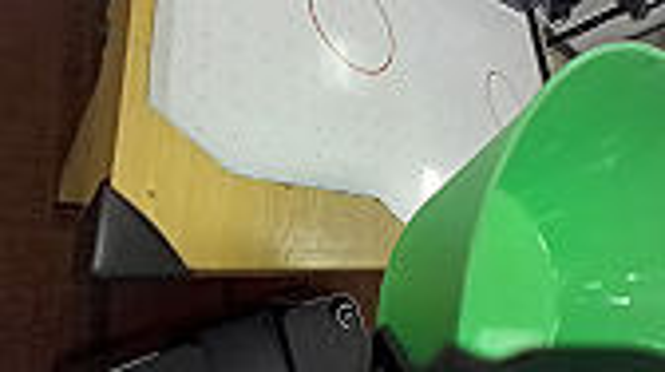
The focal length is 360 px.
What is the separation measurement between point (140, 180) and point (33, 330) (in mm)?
802

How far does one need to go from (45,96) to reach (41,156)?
0.483 ft

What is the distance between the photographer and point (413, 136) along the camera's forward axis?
1.327 feet

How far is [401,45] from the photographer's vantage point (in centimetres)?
43.8

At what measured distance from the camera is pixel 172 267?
20.3 cm

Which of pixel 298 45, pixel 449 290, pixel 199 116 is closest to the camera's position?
pixel 449 290

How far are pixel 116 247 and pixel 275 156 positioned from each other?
125mm

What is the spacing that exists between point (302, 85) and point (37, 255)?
796 millimetres

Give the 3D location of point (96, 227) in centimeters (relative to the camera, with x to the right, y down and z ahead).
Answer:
(-12.3, 2.2, 18.7)

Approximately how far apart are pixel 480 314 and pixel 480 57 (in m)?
0.51

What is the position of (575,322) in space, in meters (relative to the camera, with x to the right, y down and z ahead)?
(0.136, 0.076, 0.200)

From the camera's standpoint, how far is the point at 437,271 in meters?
0.13

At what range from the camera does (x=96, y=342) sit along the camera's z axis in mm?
800

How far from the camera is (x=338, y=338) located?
0.88 m

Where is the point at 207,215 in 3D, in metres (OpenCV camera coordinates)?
(-0.077, 0.018, 0.223)

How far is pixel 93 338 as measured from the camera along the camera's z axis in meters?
0.80

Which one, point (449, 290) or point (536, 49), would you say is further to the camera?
point (536, 49)

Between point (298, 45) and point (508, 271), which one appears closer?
point (508, 271)

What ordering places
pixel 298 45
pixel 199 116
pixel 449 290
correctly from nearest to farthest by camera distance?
1. pixel 449 290
2. pixel 199 116
3. pixel 298 45

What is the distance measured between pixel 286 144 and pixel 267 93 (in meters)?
0.05

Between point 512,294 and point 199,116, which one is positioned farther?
point 199,116

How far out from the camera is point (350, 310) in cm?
91.9

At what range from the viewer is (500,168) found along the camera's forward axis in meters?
0.12
